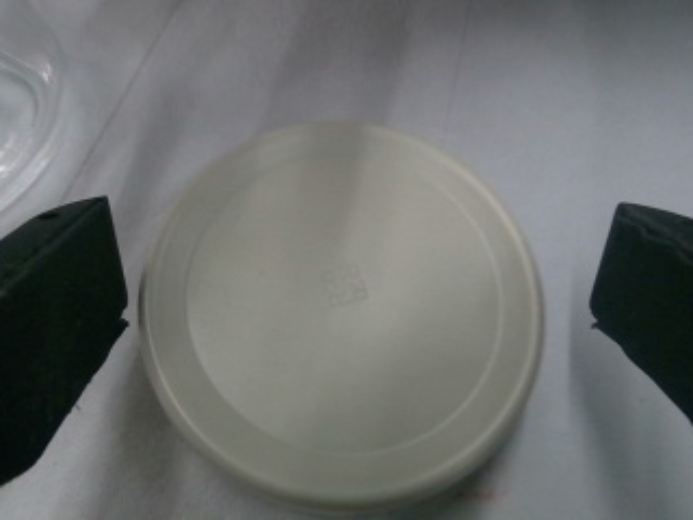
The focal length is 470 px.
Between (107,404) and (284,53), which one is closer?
(107,404)

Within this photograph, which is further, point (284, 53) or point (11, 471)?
point (284, 53)

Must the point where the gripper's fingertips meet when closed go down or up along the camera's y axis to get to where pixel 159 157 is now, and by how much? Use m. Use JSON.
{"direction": "up", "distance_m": 0.024}

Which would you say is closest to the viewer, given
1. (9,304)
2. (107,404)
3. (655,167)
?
(9,304)

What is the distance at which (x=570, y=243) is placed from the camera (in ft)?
0.435

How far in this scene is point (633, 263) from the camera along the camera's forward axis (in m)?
0.080

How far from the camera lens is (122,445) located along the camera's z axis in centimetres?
10.0

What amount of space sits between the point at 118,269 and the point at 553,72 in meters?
0.150

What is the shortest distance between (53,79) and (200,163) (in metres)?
0.055

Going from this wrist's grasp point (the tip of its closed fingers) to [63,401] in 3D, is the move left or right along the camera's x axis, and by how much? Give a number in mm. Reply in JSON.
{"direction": "left", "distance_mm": 43}

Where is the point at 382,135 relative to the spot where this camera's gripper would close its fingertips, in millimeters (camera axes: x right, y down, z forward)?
(8, -28, 15)

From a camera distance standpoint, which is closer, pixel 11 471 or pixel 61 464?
pixel 11 471

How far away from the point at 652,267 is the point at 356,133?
7.4cm

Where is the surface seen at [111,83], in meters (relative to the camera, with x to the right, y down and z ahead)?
(-0.071, -0.054, 0.139)

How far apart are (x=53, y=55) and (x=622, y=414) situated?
18.8 centimetres

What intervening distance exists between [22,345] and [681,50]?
21.5 centimetres

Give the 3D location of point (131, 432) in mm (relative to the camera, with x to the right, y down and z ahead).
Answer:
(-47, 38, 101)

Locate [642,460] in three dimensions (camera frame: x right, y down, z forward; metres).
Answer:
(0.068, 0.046, 0.110)

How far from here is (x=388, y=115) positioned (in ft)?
0.474

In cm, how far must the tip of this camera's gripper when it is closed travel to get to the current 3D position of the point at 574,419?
6.8

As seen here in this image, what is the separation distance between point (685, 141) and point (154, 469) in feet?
0.587

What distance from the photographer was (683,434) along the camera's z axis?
0.374ft

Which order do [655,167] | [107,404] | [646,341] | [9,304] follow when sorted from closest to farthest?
[9,304] < [646,341] < [107,404] < [655,167]

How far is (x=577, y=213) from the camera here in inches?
5.40

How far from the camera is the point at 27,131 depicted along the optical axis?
5.10 inches

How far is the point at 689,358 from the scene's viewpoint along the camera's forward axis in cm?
7.2

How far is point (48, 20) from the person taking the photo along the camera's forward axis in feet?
0.481
